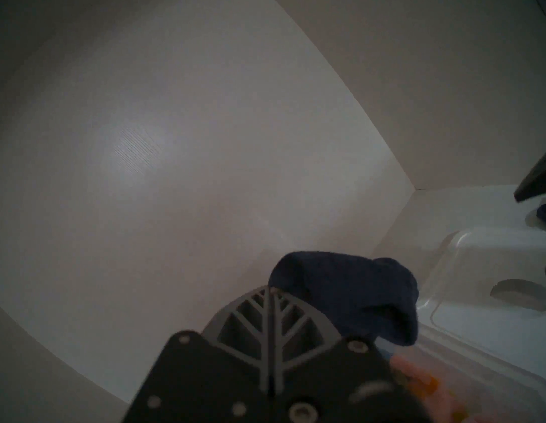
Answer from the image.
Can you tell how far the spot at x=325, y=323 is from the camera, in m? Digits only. 0.079
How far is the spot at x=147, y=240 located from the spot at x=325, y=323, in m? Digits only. 0.492
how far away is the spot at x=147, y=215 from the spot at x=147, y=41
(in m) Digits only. 0.379
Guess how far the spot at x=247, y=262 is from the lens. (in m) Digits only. 0.565
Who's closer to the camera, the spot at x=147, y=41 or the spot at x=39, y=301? spot at x=39, y=301
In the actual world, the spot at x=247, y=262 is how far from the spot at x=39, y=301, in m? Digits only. 0.451
